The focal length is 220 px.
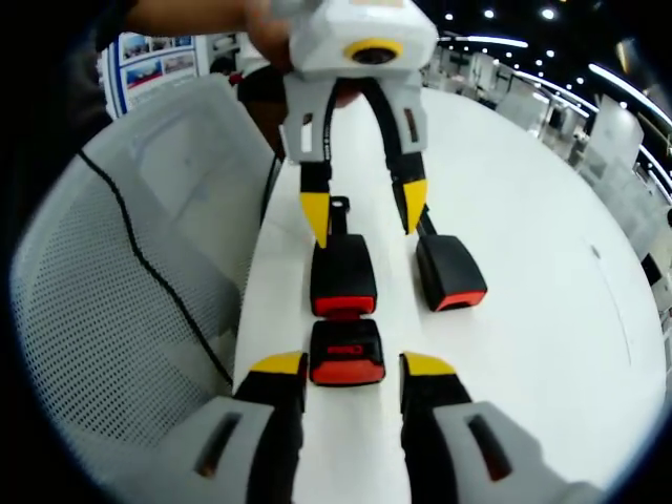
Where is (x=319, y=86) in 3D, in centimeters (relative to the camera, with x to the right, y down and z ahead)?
(-1.5, -10.8, 11.0)

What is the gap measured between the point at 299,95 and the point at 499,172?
0.433m

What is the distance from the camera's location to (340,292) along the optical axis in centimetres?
15.4

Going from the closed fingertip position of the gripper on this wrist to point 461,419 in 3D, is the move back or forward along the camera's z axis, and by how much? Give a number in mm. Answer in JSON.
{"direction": "back", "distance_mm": 77}

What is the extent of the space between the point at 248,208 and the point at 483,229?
0.300m

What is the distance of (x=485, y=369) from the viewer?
0.142m

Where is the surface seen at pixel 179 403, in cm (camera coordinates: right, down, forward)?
(-11.7, 10.4, 9.9)

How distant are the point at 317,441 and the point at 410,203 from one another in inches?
7.29

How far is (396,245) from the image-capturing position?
22.5 cm

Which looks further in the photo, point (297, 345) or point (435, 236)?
point (435, 236)

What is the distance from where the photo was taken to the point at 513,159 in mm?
426

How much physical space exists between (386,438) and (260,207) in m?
0.293

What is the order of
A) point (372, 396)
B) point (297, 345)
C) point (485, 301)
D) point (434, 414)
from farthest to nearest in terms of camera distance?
point (485, 301) → point (297, 345) → point (372, 396) → point (434, 414)

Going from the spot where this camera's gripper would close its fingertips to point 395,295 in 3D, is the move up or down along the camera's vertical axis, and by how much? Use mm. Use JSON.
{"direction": "up", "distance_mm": 28}

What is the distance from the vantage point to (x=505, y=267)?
207 mm

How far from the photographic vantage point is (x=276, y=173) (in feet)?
1.073

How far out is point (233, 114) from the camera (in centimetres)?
23.2

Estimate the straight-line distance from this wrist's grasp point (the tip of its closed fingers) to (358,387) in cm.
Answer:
3.7

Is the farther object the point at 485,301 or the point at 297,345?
the point at 485,301

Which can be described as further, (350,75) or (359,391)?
(359,391)

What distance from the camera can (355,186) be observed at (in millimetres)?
289

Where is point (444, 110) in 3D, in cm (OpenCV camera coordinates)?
(39.4, -57.2, 66.3)

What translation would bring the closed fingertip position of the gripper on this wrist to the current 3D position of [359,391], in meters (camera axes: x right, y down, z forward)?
(0.008, 0.035, 0.014)

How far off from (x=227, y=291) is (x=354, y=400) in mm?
155

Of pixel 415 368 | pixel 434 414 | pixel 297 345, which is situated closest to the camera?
pixel 434 414

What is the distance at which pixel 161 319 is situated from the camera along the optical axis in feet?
0.379

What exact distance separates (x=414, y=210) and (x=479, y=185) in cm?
24.8
